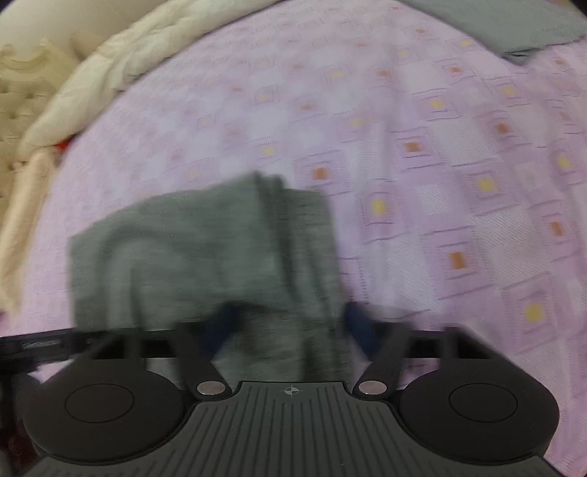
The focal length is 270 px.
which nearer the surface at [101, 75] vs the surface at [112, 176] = surface at [112, 176]
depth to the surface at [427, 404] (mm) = 48
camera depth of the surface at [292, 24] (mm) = 269
